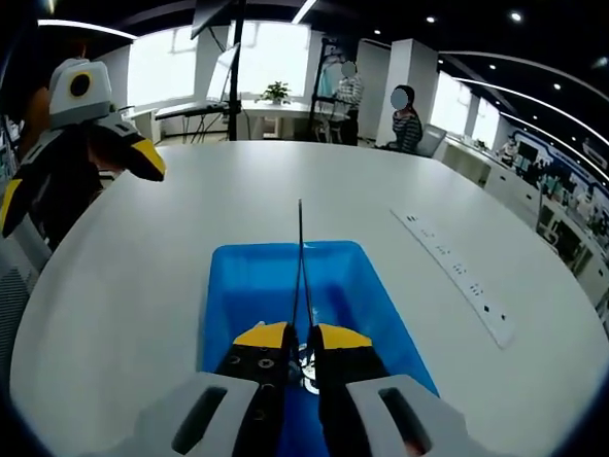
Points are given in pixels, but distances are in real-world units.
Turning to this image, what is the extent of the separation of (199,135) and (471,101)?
20.695 feet

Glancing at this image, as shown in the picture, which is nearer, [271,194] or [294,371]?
[294,371]

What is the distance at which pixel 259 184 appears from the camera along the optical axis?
0.38 metres

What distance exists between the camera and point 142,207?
0.928ft

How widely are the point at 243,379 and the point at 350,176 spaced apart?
18.27 inches

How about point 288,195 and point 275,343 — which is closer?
point 275,343

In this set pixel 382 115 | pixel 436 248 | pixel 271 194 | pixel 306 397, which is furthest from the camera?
pixel 382 115

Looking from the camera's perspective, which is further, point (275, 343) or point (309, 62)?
point (309, 62)

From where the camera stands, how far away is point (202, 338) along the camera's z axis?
14.5 centimetres

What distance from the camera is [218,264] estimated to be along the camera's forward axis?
0.501 ft

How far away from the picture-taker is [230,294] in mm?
177

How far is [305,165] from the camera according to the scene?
498 mm

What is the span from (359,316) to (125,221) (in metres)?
0.34

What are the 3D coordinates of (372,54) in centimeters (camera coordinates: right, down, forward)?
(137.7, -352.6, 318.7)

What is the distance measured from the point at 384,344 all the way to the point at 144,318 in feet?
0.65

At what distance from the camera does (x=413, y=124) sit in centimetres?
159.8

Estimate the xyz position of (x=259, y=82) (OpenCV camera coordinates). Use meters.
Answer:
(-0.835, -2.684, 3.299)

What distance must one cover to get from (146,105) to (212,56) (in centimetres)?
163.2

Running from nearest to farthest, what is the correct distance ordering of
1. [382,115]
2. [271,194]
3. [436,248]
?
[436,248] < [271,194] < [382,115]

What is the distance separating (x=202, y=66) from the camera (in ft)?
9.61

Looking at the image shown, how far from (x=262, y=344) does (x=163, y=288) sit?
15.2 cm

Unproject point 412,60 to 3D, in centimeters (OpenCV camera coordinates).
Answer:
(191.5, -297.1, 262.0)

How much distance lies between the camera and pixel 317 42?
9.951ft
